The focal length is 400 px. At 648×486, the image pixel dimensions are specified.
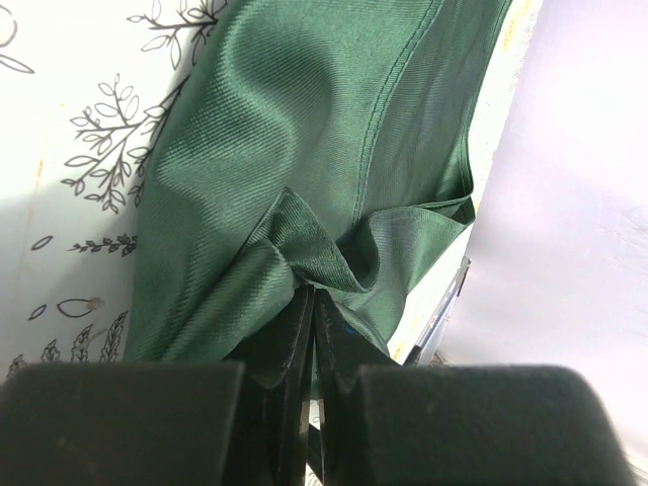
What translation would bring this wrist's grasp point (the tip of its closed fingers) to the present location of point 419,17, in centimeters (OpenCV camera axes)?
(4.2, -10.8, 0.5)

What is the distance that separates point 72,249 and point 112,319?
21mm

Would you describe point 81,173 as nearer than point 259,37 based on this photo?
Yes

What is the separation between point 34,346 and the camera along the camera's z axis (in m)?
0.072

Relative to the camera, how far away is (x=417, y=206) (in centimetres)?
23.7

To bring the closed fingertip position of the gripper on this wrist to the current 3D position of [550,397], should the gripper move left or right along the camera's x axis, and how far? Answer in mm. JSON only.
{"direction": "right", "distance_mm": 20}

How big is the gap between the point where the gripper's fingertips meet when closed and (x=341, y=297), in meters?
0.023

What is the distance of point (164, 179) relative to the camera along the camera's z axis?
3.18 inches

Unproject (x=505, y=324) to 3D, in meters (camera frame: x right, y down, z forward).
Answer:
(0.326, 0.134, 0.678)

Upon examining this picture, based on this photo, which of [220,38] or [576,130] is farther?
[576,130]

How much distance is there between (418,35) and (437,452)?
0.168m

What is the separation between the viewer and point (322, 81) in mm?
116

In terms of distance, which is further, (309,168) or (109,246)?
(309,168)

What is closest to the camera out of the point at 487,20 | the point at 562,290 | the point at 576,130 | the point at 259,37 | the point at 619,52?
the point at 259,37

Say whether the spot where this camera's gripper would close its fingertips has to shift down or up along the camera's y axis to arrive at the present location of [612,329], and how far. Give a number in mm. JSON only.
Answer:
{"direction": "down", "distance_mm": 101}

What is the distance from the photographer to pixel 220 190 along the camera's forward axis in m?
0.093

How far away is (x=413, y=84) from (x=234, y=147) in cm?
11.5

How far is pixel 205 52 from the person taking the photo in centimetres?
7.9

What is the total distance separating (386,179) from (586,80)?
1.212 feet

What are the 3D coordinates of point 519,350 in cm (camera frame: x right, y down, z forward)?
(35.8, 18.3, 69.2)

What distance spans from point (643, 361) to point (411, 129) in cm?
60.2

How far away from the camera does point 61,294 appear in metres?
0.073

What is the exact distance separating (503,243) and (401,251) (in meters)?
0.430

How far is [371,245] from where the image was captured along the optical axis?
18.6 centimetres

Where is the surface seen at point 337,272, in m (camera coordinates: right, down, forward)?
(0.007, 0.009, 0.138)

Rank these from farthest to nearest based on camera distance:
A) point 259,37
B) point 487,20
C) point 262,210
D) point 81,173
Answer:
point 487,20, point 262,210, point 259,37, point 81,173

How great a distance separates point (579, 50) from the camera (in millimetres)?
404
